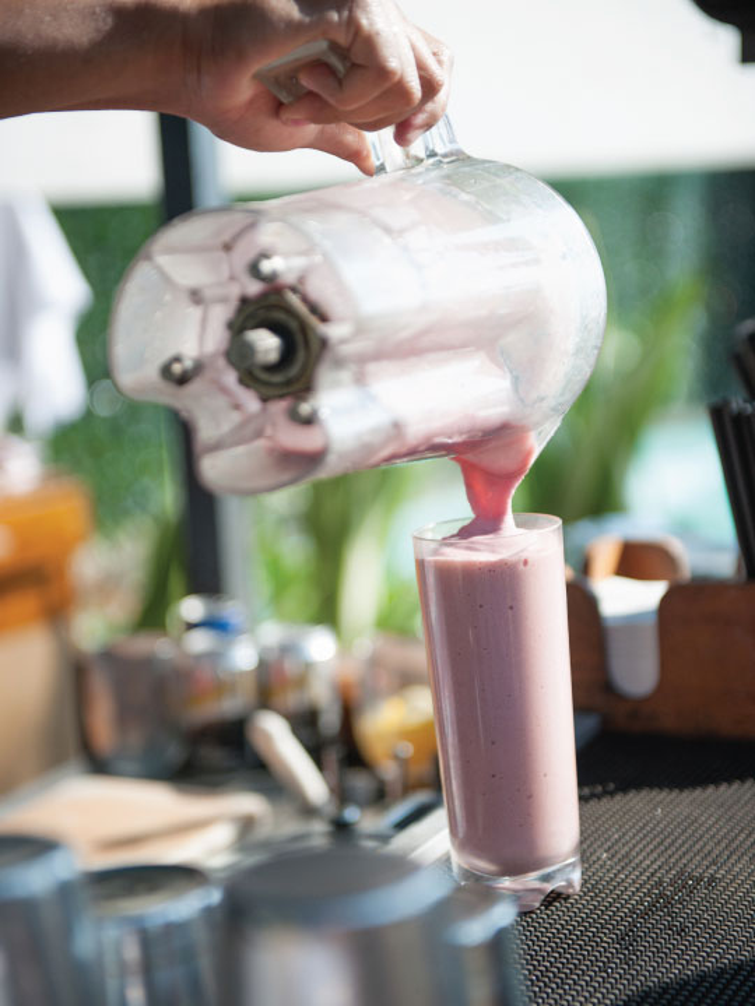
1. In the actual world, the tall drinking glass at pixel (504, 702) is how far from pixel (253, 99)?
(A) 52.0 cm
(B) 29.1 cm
(B) 29.1 cm
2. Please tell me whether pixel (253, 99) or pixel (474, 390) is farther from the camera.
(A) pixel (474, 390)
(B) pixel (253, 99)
(B) pixel (253, 99)
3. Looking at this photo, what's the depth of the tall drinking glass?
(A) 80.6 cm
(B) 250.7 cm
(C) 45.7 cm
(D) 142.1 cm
(A) 80.6 cm
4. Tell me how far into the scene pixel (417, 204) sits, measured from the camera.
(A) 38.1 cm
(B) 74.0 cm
(B) 74.0 cm
